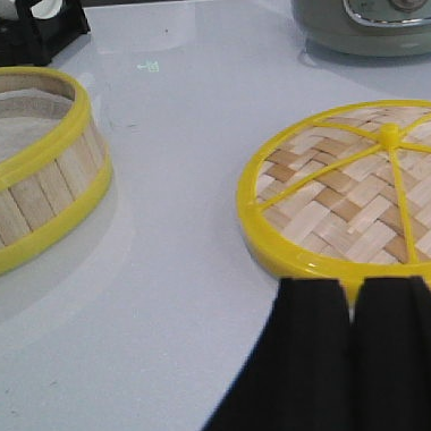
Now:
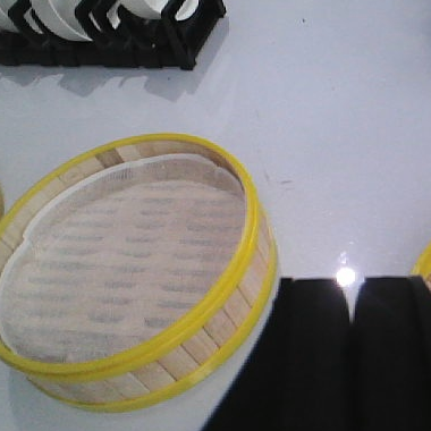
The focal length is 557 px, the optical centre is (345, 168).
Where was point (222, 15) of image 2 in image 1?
[85, 32]
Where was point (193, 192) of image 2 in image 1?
[25, 122]
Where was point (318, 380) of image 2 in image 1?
on the gripper
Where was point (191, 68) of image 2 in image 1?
[46, 63]
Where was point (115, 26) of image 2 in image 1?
out of view
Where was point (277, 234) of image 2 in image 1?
[117, 160]
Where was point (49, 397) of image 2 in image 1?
out of view
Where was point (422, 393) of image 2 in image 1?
on the gripper
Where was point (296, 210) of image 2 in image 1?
[140, 143]
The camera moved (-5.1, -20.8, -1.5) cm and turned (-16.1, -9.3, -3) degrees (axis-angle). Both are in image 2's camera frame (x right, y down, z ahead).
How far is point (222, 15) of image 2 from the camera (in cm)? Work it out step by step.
Match in image 1: (85, 32)
Lens distortion: small
Corrected for the turn = (85, 32) rotated by (16.1, 9.3, 3) degrees = (177, -149)
Shift in y = -149 − 15 = -164 px
Pixels from centre = -149 − 168 = -317 px
Depth = (focal length × move down − pixels from centre × move ahead) / shift = (557 × (-20.8) − (-317) × (-1.5)) / (-164) = (-11585.6 − 475.5) / (-164) = -12061.1 / (-164) = 73.5 cm
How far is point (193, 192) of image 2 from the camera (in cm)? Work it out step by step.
Match in image 1: (25, 122)
Lens distortion: small
Corrected for the turn = (25, 122) rotated by (16.1, 9.3, 3) degrees = (126, -49)
Shift in y = -49 − 192 = -241 px
Pixels from centre = -49 − 168 = -217 px
Depth = (focal length × move down − pixels from centre × move ahead) / shift = (557 × (-20.8) − (-217) × (-1.5)) / (-241) = (-11585.6 − 325.5) / (-241) = -11911.1 / (-241) = 49.4 cm
